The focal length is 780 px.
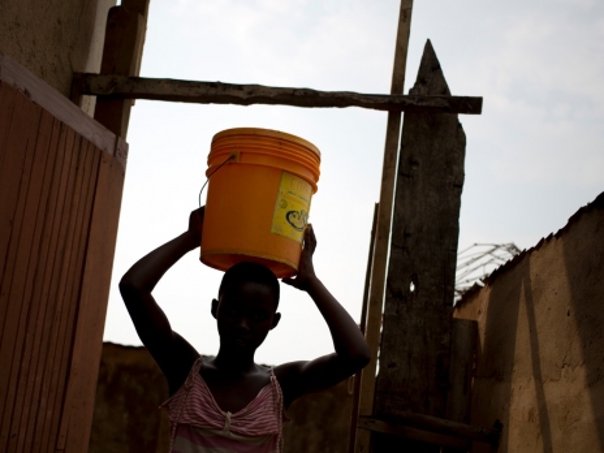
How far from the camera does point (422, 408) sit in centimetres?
411

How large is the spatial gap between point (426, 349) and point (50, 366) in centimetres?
191

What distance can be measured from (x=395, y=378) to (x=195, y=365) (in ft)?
5.86

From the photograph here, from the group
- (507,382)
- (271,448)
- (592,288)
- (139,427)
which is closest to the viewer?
(271,448)

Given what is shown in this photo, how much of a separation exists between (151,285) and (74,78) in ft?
6.63

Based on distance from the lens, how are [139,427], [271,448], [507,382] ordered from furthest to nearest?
1. [139,427]
2. [507,382]
3. [271,448]

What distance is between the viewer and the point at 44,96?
340 centimetres

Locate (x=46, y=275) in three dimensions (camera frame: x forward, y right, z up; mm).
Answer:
(3358, -1109, -211)

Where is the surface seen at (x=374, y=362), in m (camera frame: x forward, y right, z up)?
(4.06, 0.37, -0.70)

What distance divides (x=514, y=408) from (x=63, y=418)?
7.01 feet

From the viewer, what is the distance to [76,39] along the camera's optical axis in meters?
4.24

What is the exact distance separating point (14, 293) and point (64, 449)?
85 cm

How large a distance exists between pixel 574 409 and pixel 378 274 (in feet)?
4.31

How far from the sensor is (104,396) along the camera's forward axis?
692 centimetres

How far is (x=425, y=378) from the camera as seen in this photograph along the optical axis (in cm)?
413

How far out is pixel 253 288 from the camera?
2511mm

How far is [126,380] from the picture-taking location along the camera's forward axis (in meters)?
6.92

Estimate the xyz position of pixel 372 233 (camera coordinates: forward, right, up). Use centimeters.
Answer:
(464, 42, -4)

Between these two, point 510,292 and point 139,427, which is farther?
point 139,427

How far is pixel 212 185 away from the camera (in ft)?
8.95

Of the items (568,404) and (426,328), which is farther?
(426,328)

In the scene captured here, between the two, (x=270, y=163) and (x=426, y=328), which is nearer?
(x=270, y=163)

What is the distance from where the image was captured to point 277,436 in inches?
97.8
